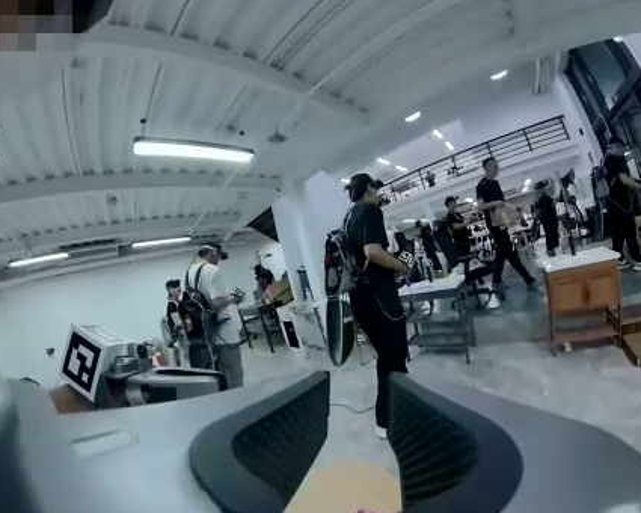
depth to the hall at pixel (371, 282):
1.30 metres
